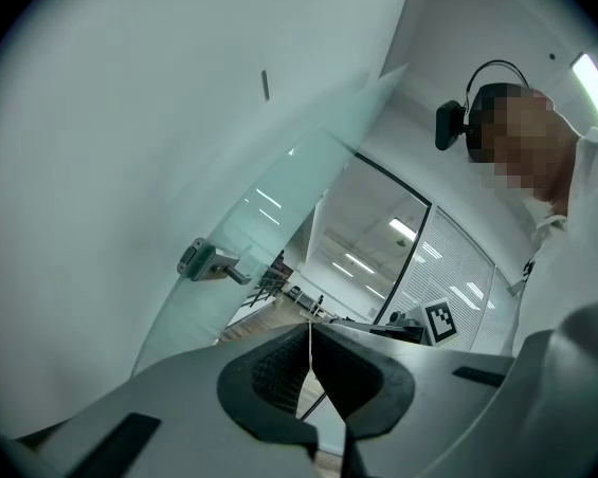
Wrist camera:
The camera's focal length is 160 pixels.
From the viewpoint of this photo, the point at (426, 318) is 178 mm away.
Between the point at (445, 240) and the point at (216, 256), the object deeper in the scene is the point at (445, 240).
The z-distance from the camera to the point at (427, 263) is 1124 mm.
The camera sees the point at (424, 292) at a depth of 1075 mm.
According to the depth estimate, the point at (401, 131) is 1432 mm from the camera.
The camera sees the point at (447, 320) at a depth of 172 mm.
